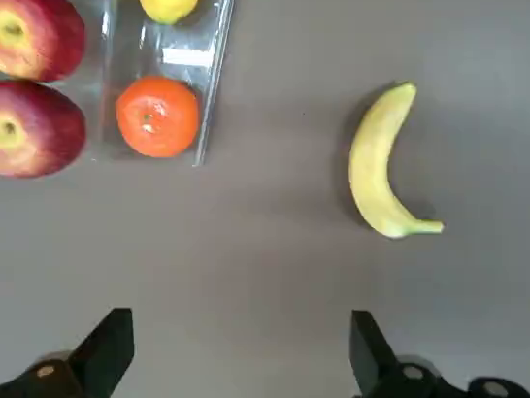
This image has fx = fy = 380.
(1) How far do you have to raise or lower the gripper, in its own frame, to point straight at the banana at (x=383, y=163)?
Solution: 5.1 cm up.
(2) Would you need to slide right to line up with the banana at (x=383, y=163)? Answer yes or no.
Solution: yes
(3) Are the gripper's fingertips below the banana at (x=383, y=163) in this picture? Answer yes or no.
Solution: Yes.
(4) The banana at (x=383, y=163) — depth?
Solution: I'd say 39.8 cm.
